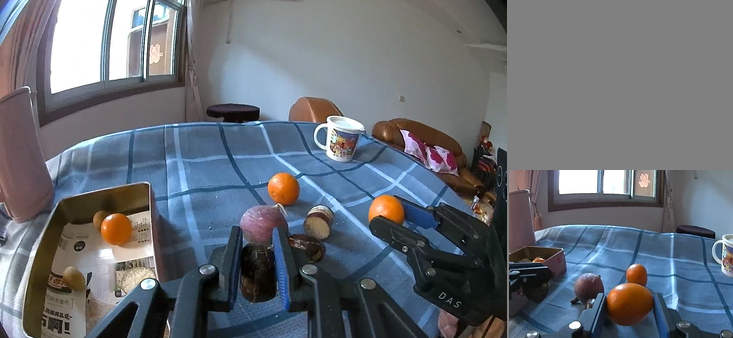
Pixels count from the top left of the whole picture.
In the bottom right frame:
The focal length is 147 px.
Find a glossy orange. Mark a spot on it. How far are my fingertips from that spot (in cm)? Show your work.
Where the fingertips would meet: pixel (629, 300), depth: about 12.9 cm
Glossy orange: pixel (629, 303), depth: about 10.2 cm
Ahead = object depth - fingertip depth = 10.2 - 12.9 = -2.7 cm
Right of the fingertips: about 0.0 cm
Down from the fingertips: about -0.5 cm
Straight-line distance = sqrt(ahead^2 + right^2 + down^2) = sqrt((-2.7)^2 + 0.0^2 + (-0.5)^2) = 2.7 cm
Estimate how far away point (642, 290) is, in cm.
11.1
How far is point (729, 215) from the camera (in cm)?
187.5
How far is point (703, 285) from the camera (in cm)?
28.6
